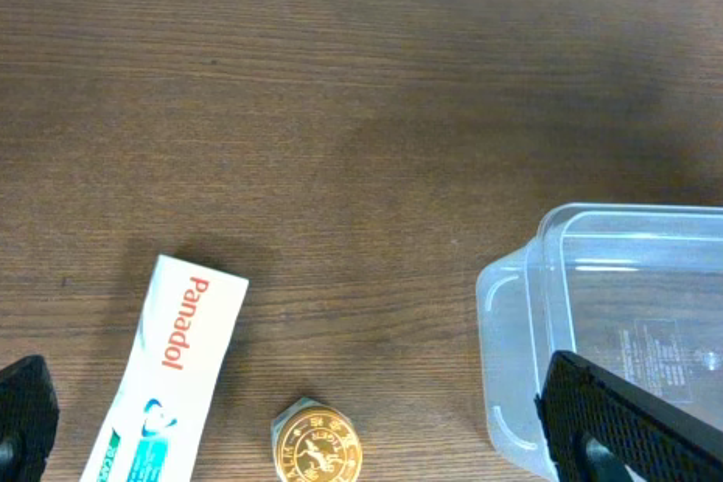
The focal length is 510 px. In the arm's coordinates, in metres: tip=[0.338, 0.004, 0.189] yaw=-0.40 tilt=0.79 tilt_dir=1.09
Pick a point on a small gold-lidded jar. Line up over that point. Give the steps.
Small gold-lidded jar: at (313, 434)
Spot straight below the gripper: (268, 377)
Gap right in the image ≈ 0.020 m
Gap up in the image ≈ -0.024 m
Image right, in the arm's axes = (cos(yaw), sin(yaw)) = (cos(-0.40), sin(-0.40)) = (0.921, -0.389)
Image up, in the arm's axes = (-sin(yaw), cos(yaw)) = (0.389, 0.921)
Move = gap right × image right + gap up × image up = 0.020 × (0.921, -0.389) + (-0.024) × (0.389, 0.921) = (0.009, -0.030) m
Target = tip + move = (0.338, 0.004) + (0.009, -0.030) = (0.347, -0.026) m
Length of the move = √(0.009² + (-0.030)²) = 0.031 m
Lined up before the move (within 0.02 m)? 0.031 ≥ 0.02, so no
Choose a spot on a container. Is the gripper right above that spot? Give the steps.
Container: at (652, 288)
Spot straight below the gripper: (268, 377)
Gap right in the image ≈ 0.244 m
Gap up in the image ≈ 0.057 m
Image right, in the arm's axes = (cos(yaw), sin(yaw)) = (cos(-0.40), sin(-0.40)) = (0.921, -0.389)
Image up, in the arm's axes = (-sin(yaw), cos(yaw)) = (0.389, 0.921)
Move = gap right × image right + gap up × image up = 0.244 × (0.921, -0.389) + 0.057 × (0.389, 0.921) = (0.247, -0.042) m
Target = tip + move = (0.338, 0.004) + (0.247, -0.042) = (0.585, -0.038) m
Length of the move = √(0.247² + (-0.042)²) = 0.251 m
Lined up (within 0.02 m)? 0.251 ≥ 0.02, so no
